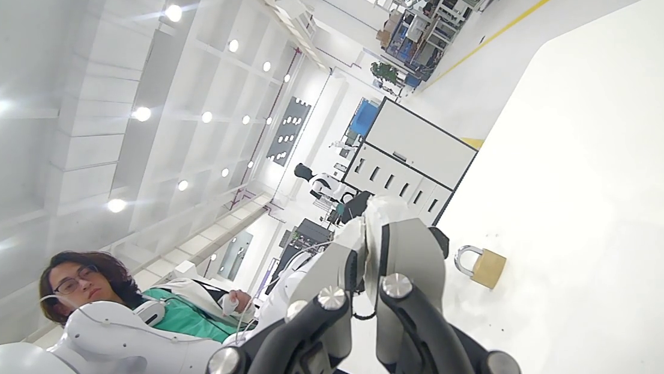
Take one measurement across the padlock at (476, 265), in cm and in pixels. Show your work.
True size ~ 4.3 cm
Edges: (471, 279), (484, 249)
Apparent size = sqrt((484 - 471)**2 + (279 - 249)**2) = 33 px
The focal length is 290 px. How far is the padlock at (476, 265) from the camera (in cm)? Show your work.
Depth = focal length * true size / apparent size = 290 * 4.3 / 33 = 37.8 cm
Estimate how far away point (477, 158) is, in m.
0.590
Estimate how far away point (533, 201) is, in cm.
37.1
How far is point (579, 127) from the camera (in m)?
0.346
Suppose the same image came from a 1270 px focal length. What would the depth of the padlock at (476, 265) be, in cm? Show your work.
Depth = focal length * true size / apparent size = 1270 * 4.3 / 33 = 165.5 cm
